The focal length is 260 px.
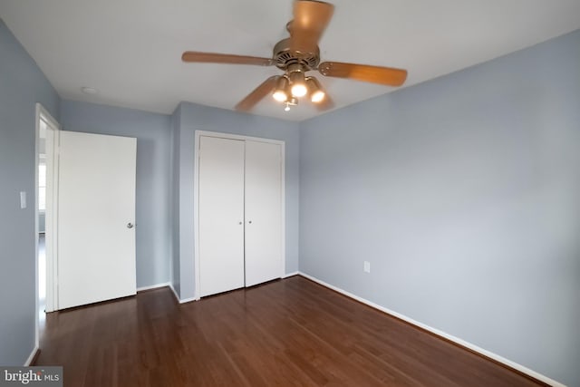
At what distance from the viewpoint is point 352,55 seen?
6.37ft

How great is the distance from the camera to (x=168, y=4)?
1420mm

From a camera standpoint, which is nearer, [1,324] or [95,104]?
[1,324]

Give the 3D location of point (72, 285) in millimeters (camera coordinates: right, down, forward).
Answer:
(-2412, 1027, 2846)

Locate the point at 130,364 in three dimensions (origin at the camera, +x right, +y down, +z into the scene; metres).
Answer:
(-1.20, 1.29, 1.94)

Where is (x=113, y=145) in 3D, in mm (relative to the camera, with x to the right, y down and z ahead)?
(-2079, -566, 3020)

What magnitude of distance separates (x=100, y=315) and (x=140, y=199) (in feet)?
4.50

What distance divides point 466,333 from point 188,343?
2.36 meters

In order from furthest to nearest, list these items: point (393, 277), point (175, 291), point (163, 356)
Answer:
point (175, 291), point (393, 277), point (163, 356)

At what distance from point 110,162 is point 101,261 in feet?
3.80

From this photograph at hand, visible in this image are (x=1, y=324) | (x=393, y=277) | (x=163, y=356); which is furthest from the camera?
(x=393, y=277)

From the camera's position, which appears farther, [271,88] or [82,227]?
[82,227]

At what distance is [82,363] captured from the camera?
1940mm

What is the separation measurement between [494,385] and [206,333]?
2.26 meters

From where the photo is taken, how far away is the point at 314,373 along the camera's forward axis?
1857mm

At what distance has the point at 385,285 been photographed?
276cm

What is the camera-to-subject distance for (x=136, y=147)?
3.20 m

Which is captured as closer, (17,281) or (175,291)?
(17,281)

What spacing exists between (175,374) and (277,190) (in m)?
2.45

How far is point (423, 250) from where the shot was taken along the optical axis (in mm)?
2434

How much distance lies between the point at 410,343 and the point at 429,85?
91.6 inches

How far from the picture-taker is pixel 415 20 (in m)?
1.56

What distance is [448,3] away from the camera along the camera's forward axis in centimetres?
141
